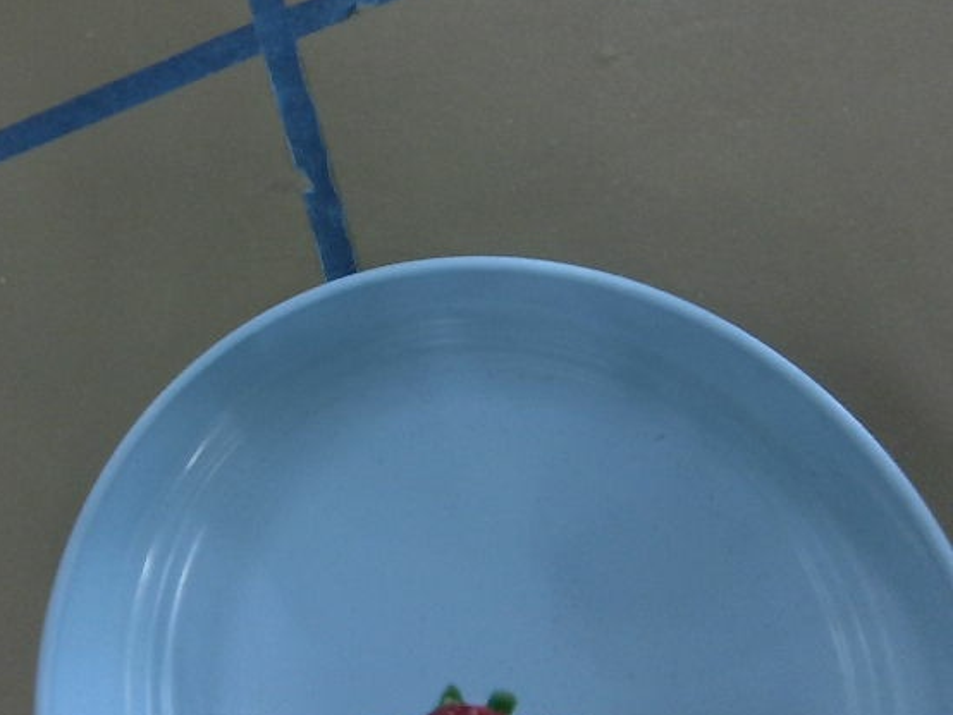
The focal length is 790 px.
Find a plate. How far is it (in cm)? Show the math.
Pixel: (456, 497)
Edge pixels: (85, 506), (926, 506)
Span in the image = 926 − 85 = 841 px
Actual span ≈ 18.2 cm
Depth = focal length × actual span ÷ span in the image = 790 × 18.2 ÷ 841 = 17.1 cm
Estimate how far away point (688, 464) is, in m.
0.178
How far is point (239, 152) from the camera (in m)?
0.217
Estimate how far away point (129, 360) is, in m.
0.219
